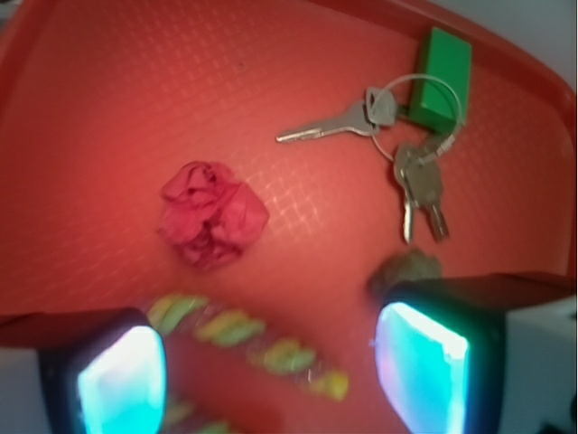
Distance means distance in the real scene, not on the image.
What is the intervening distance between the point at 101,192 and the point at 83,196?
10 millimetres

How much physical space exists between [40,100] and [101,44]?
0.05 meters

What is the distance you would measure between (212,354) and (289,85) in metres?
0.16

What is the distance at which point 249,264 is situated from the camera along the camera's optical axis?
0.16m

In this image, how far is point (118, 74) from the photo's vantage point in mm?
164

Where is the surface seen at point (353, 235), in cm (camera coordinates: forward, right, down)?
(17.0, 4.5, 0.8)

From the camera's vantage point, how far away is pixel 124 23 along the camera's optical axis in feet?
0.55

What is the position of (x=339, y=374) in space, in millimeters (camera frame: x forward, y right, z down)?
(152, 34, 80)

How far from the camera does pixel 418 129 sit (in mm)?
179

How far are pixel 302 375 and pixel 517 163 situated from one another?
193 millimetres

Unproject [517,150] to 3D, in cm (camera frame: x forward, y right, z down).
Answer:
(18.8, 16.3, -4.8)

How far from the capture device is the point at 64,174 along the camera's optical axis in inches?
6.15

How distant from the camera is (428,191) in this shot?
17.1cm

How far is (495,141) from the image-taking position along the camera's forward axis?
186 millimetres

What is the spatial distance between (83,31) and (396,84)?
0.631 ft

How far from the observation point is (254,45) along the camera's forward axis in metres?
0.17

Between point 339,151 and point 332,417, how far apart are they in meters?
0.15

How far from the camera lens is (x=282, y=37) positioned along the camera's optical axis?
0.17 m
